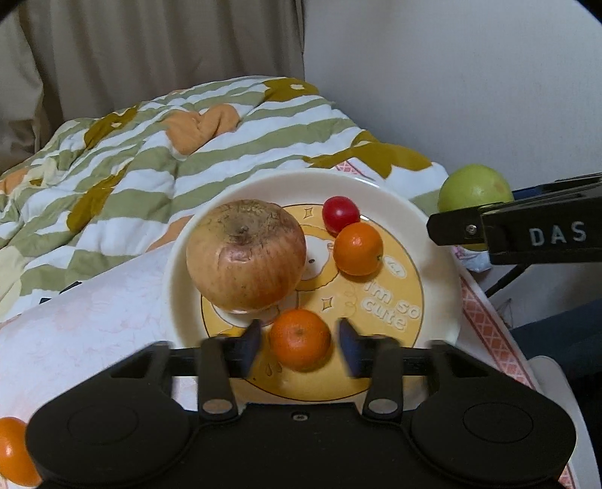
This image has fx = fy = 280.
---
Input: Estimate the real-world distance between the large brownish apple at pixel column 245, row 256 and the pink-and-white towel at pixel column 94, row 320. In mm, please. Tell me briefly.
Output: Around 155 mm, point to point.
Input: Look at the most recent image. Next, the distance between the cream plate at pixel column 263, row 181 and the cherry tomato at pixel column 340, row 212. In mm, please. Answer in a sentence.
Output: It comes to 69 mm.
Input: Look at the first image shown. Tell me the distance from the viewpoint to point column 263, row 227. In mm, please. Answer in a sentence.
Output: The camera is 152 mm from point column 263, row 227.
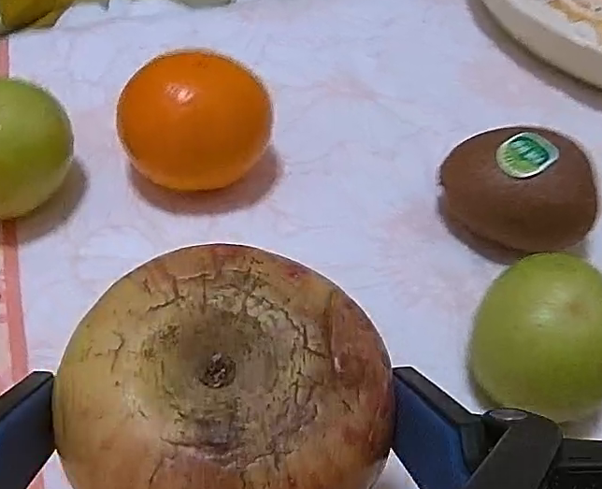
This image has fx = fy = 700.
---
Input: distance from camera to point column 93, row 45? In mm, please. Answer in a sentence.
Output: I'd say 337 mm.
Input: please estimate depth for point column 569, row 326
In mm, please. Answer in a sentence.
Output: It's roughly 187 mm from the lens.
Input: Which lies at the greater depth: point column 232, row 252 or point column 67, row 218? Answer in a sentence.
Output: Point column 67, row 218 is further.
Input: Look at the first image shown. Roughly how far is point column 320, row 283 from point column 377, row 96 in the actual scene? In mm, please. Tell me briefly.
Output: Straight line: 797 mm.
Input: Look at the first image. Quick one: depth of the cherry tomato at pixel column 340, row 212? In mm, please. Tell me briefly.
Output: Maybe 213 mm.
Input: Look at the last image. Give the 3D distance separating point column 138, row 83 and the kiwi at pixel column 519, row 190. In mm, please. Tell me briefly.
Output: Around 143 mm.
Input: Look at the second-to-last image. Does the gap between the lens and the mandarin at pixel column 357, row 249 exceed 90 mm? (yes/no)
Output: Yes
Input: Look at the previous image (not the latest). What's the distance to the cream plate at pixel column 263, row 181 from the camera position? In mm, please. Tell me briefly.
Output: Roughly 225 mm.
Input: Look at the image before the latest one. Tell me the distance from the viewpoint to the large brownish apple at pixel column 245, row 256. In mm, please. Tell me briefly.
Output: 140 mm.
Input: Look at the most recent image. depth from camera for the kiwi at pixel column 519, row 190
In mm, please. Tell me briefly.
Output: Close to 239 mm.
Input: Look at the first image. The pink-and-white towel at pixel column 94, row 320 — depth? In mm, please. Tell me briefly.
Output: 182 mm, roughly.
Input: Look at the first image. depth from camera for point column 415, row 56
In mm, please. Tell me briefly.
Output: Close to 540 mm.
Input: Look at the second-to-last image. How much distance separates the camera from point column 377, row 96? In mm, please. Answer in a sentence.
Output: I'd say 750 mm.
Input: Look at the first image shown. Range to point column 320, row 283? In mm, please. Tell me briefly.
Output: Depth: 203 mm.
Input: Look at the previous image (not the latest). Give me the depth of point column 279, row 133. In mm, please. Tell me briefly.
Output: Maybe 644 mm.
